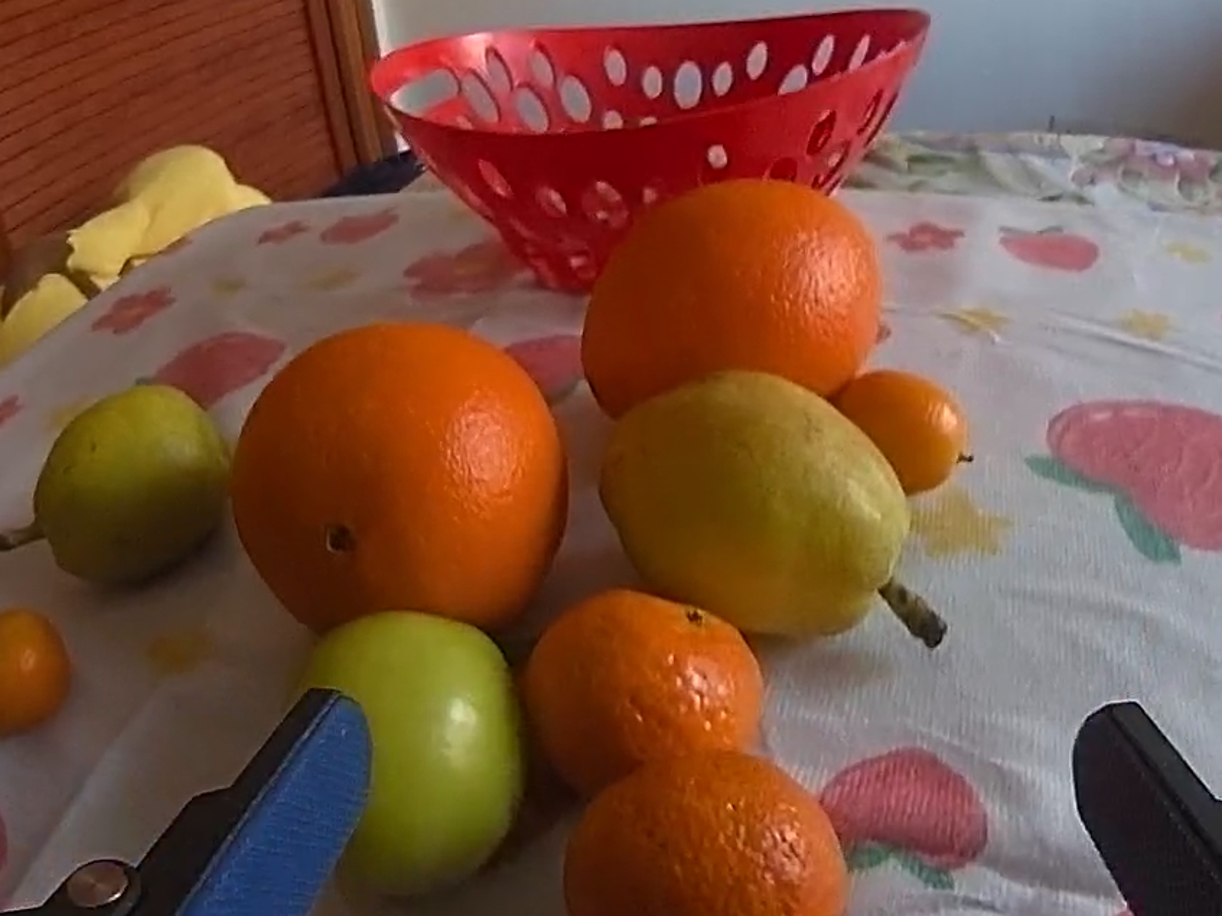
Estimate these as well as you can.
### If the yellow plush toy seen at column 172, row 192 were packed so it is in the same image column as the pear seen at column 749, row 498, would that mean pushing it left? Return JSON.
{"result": "no"}

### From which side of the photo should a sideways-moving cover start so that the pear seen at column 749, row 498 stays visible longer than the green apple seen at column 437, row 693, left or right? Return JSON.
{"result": "left"}

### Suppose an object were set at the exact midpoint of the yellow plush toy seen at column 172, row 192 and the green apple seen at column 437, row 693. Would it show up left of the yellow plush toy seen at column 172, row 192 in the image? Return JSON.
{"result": "no"}

